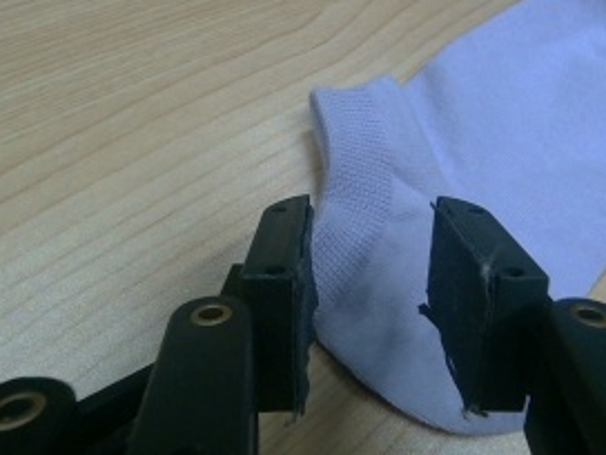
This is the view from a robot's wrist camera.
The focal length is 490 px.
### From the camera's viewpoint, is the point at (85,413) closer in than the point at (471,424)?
Yes

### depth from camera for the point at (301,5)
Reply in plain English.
Maybe 0.170 m.

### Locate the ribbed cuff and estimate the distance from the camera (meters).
(357,190), 0.116 m

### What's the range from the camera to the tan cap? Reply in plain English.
The camera can't see the tan cap from here.

